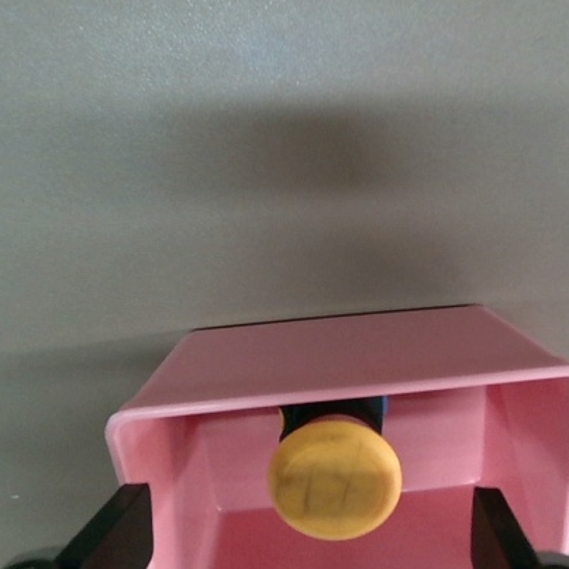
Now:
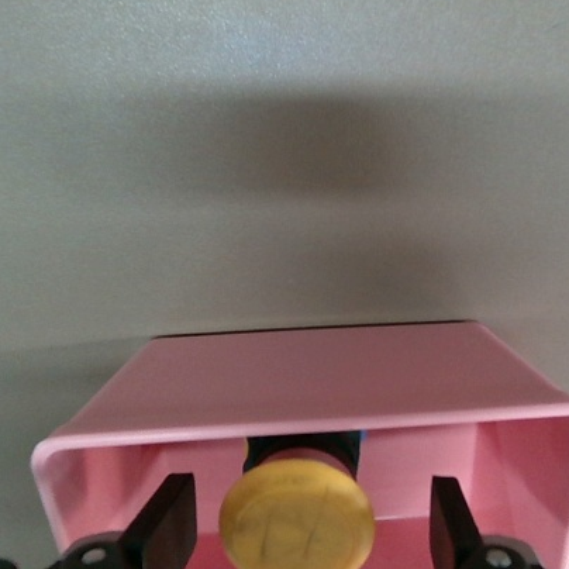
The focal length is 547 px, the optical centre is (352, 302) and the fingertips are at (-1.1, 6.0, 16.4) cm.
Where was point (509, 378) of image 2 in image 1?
[510, 348]
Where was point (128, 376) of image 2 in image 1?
[177, 361]
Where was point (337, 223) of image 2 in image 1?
[351, 221]
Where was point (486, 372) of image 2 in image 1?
[490, 344]
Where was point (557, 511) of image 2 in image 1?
[558, 465]
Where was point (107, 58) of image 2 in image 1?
[149, 84]
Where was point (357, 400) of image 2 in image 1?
[378, 371]
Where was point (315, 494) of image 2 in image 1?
[350, 449]
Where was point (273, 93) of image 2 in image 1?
[294, 108]
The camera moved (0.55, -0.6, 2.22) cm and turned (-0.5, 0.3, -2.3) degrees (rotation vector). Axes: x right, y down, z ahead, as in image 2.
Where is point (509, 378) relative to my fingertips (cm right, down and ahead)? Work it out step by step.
In image 1: (510, 348)
Lens distortion: small
With the camera's turn undone = (510, 348) rotated by (0.5, -0.3, 2.3) degrees = (505, 349)
Disparity in y = 349 - 378 = -29 px
Pixels from centre = 349 - 302 = 47 px
Depth = (focal length · move down - pixels from centre · move ahead) / disparity = (547 · (-0.6) - 47 · 2.22) / (-29) = (-328.2 - 104.34) / (-29) = -432.54 / (-29) = 14.9 cm
Right of the camera = (x - centre x) · depth / focal length = (509 - 352) · 14.9 / 547 = 4.3 cm
Down from the camera = (y - centre y) · depth / focal length = (378 - 302) · 14.9 / 547 = 2.1 cm
Offset = (right, down, depth) - fingertips = (4.3, 2.1, 14.9) - (-1.1, 6.0, 16.4) = (5.4, -3.9, -1.5) cm
If I closed now, would that point be between the fingertips? no
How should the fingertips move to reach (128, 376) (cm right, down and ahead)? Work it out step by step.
In image 1: (177, 361)
Lens distortion: small
With the camera's turn undone = (177, 361) rotated by (0.5, -0.3, 2.3) degrees = (172, 349)
Disparity in x = 172 - 128 = 44 px
Pixels from centre = 172 - 352 = -180 px
Depth = (focal length · move right - pixels from centre · move ahead) / disparity = (547 · 0.55 - (-180) · 2.22) / 44 = (300.85 - (-399.6)) / 44 = 700.45 / 44 = 15.9 cm
Right of the camera = (x - centre x) · depth / focal length = (128 - 352) · 15.9 / 547 = -6.5 cm
Down from the camera = (y - centre y) · depth / focal length = (376 - 302) · 15.9 / 547 = 2.2 cm
Offset = (right, down, depth) - fingertips = (-6.5, 2.2, 15.9) - (-1.1, 6.0, 16.4) = (-5.4, -3.8, -0.5) cm
If I closed now, would that point be between the fingertips? no
